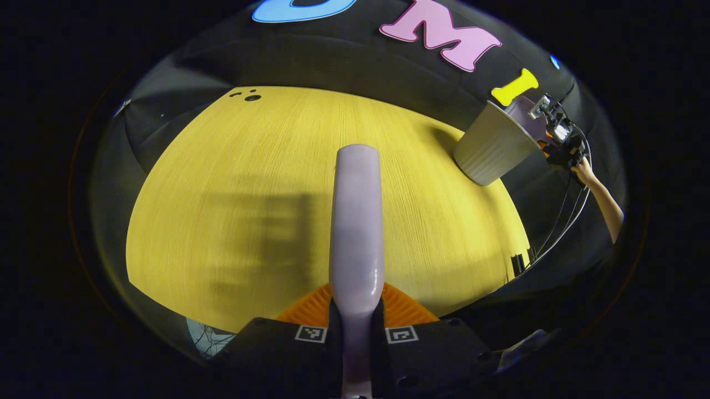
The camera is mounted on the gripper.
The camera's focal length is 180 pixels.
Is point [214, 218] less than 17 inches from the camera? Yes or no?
Yes
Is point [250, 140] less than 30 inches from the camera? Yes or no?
Yes
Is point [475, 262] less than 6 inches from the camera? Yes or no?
No
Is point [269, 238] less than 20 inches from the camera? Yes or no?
Yes
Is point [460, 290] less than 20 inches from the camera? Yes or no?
Yes
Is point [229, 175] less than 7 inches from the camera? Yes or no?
No
